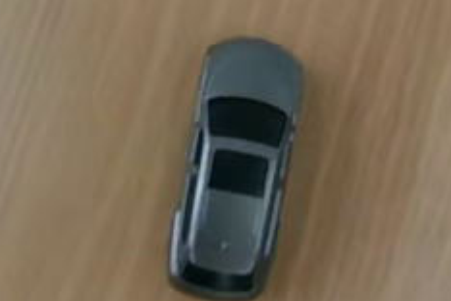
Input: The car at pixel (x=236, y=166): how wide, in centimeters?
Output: My estimate is 2.4 centimeters.
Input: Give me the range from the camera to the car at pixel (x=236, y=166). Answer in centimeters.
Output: 18.1 centimeters.
